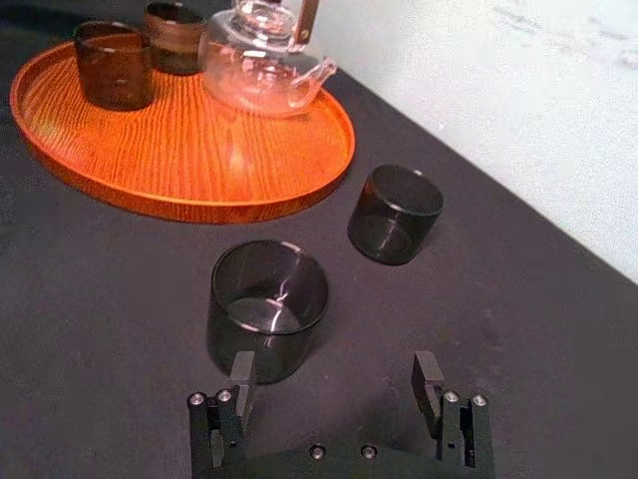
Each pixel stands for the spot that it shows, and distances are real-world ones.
The distance separating point 602,70 and point 263,195 is roughly 35 cm.
The camera depth at point 27,459 is 18 cm.
Point 360,425 sits 23 cm from the camera.
